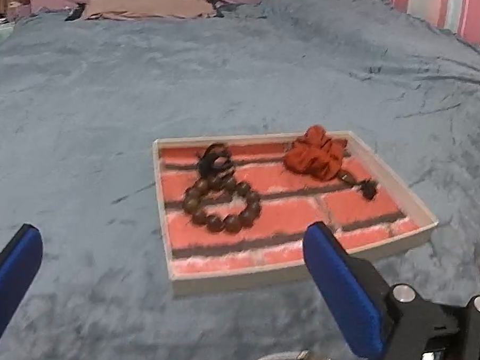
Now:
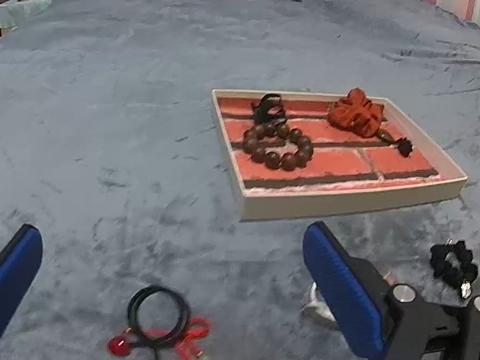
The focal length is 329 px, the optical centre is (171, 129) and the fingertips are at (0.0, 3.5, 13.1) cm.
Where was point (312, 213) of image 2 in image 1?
[254, 284]
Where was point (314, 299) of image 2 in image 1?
out of view
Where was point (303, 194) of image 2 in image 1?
[242, 266]
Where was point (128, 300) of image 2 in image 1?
out of view
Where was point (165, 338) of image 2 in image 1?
out of view
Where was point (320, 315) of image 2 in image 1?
out of view
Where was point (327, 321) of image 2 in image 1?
out of view
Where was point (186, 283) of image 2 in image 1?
out of view
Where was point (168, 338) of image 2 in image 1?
out of view
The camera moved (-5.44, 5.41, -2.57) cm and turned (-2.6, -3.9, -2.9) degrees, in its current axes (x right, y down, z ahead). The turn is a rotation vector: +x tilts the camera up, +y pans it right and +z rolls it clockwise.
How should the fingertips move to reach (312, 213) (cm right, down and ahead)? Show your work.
Match in image 1: (254, 284)
Lens distortion: too large to triangulate
Estimated depth ~ 30.5 cm
Right of the camera ~ 14.4 cm
Down from the camera ~ 8.6 cm
From the fingertips = (right, down, depth) - fingertips = (14.4, 8.6, 30.5) - (0.0, 3.5, 13.1) = (14.4, 5.1, 17.4) cm
Would closing now pinch that exact spot? no
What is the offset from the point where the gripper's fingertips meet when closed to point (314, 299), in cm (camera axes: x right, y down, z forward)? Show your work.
Match in image 1: out of view, so can't triangulate
Estimated depth ~ 20.7 cm
Right of the camera ~ 10.8 cm
Down from the camera ~ 12.8 cm
From the fingertips = (right, down, depth) - fingertips = (10.8, 12.8, 20.7) - (0.0, 3.5, 13.1) = (10.8, 9.3, 7.6) cm
Would closing now pinch that exact spot? no
